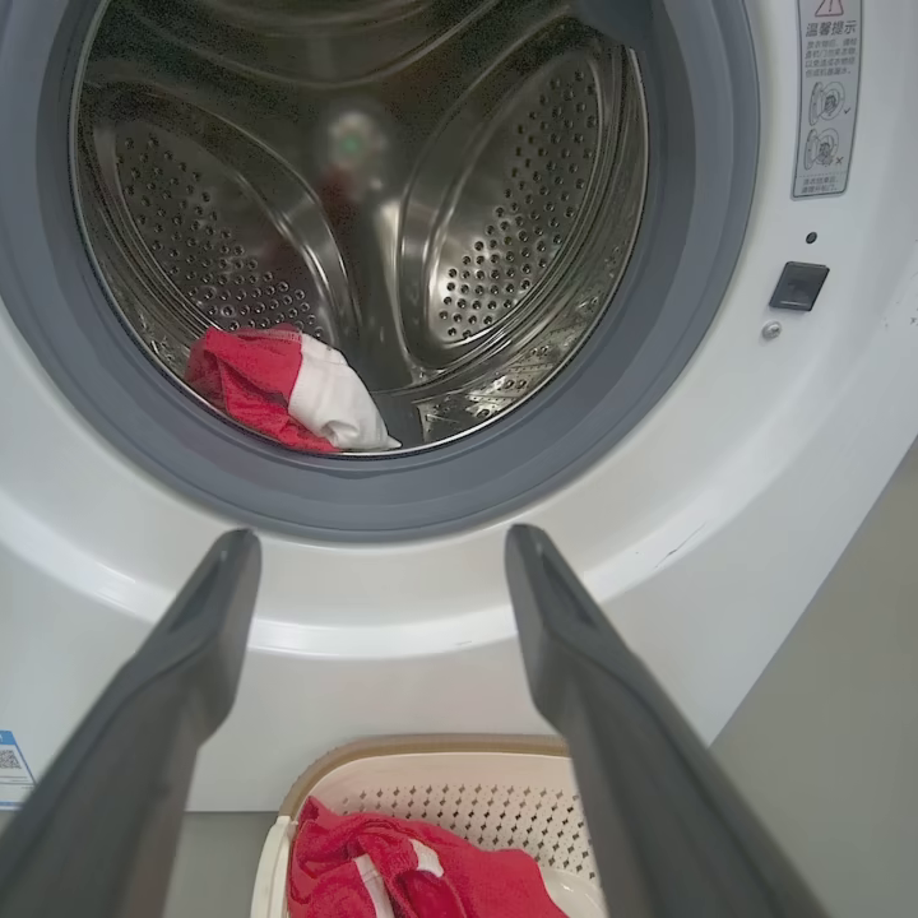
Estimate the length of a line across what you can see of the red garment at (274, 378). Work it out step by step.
True span ~ 6.8 cm
Edges: (251, 427), (297, 332)
Span in the image = sqrt((297 - 251)**2 + (427 - 332)**2) = 106 px
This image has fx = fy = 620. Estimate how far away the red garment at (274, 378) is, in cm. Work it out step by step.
Distance from the camera = focal length * true span / span in the image = 620 * 6.8 / 106 = 39.8 cm
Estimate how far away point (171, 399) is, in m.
0.362
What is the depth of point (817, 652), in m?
0.771
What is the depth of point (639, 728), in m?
0.069
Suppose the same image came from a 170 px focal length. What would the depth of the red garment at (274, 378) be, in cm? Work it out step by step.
Distance from the camera = focal length * true span / span in the image = 170 * 6.8 / 106 = 10.9 cm
